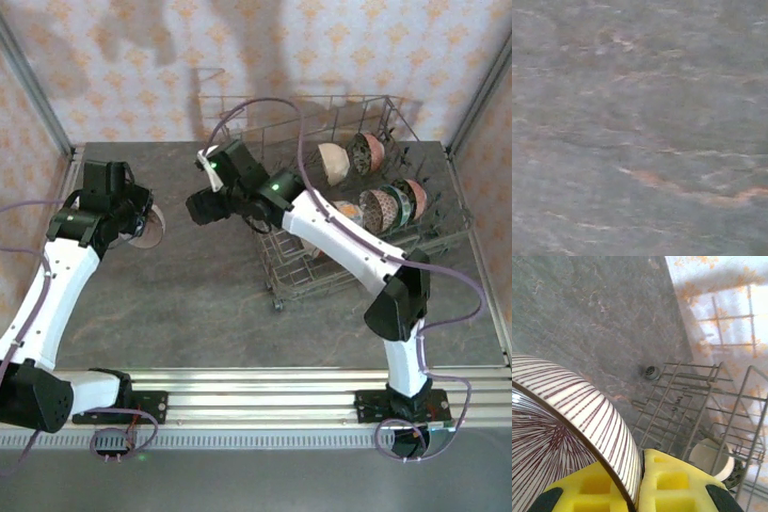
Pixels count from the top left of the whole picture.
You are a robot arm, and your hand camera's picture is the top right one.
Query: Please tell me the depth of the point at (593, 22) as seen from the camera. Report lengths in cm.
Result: approx. 43.0 centimeters
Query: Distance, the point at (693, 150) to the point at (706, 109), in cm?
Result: approx. 3.8 centimeters
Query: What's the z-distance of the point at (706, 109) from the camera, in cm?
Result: approx. 39.3 centimeters
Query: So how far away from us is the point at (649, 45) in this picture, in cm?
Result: approx. 41.9 centimeters
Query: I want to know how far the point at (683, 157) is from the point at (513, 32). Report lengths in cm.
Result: approx. 19.8 centimeters
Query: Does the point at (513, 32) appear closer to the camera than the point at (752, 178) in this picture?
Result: no
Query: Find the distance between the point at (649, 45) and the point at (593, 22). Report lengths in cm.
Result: approx. 5.7 centimeters
